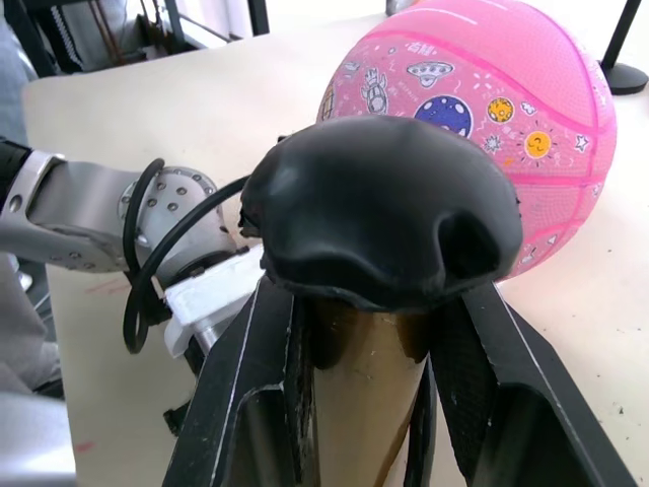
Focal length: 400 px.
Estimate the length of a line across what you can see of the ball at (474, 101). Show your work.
Real span ≈ 15.3 cm
Edges: (379, 24), (596, 199)
Span in the image = √((596 - 379)² + (199 - 24)²) = 279 px
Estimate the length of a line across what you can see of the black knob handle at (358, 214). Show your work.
Real span ≈ 4.5 cm
Edges: (243, 214), (519, 214)
Span in the image = 519 - 243 = 276 px
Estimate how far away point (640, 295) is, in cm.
25.9
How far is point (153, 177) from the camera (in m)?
0.229
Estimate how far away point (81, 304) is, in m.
0.279
